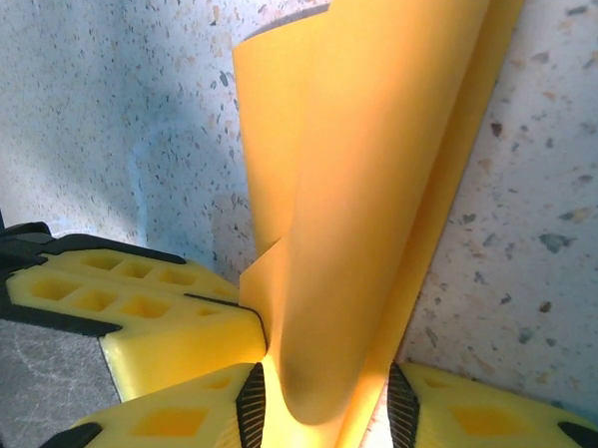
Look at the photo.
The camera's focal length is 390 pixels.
Before grasping the paper seen at x=358, y=174, what lateral and vertical alignment move is needed?

0.2 inches right and 2.1 inches up.

